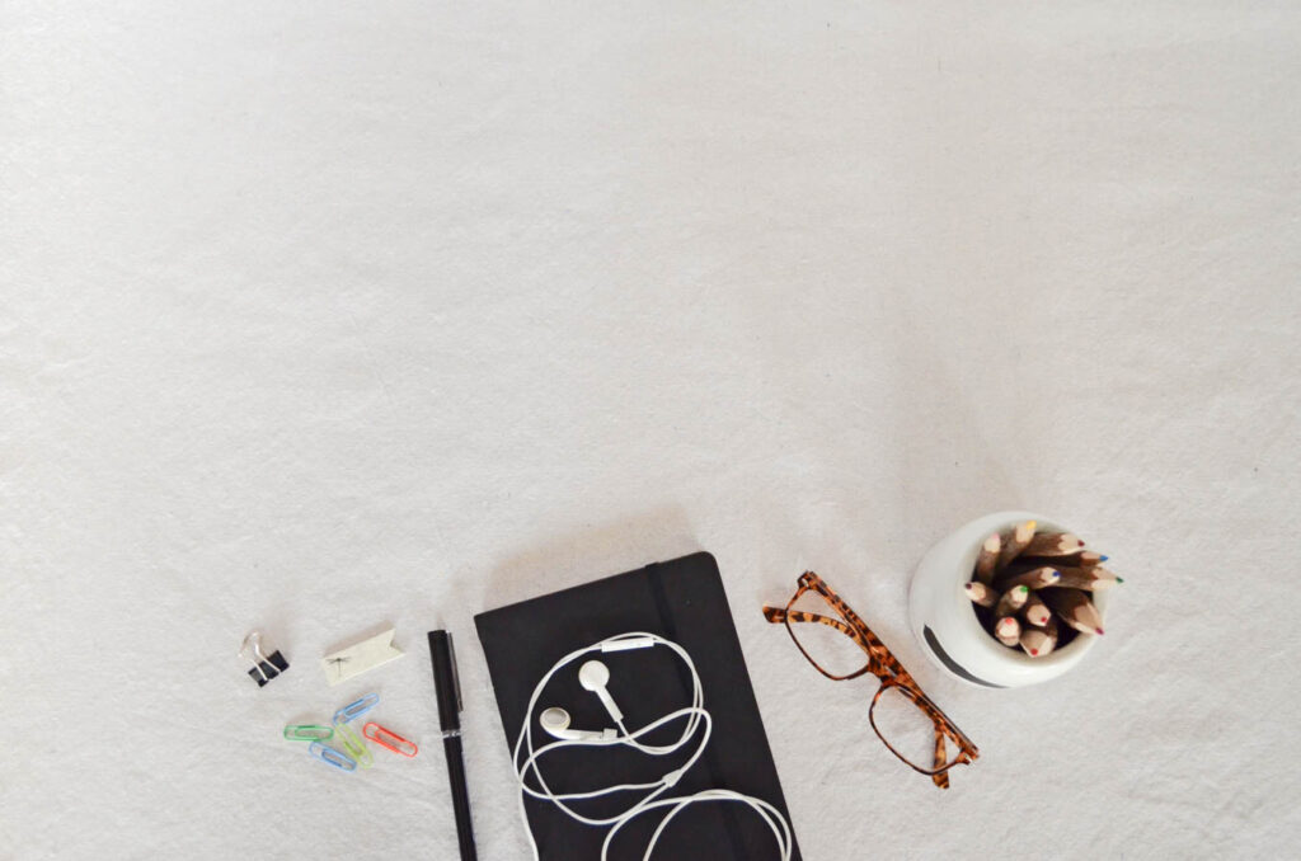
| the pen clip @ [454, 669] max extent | 0.045m |
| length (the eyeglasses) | 0.125m |
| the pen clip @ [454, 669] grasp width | 0.004m |
